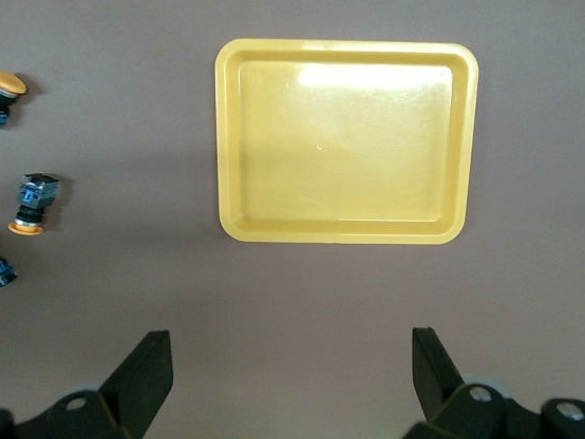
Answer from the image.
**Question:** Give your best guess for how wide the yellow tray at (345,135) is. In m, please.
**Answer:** 0.332 metres

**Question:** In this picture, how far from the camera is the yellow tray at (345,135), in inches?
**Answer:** 21.9 inches

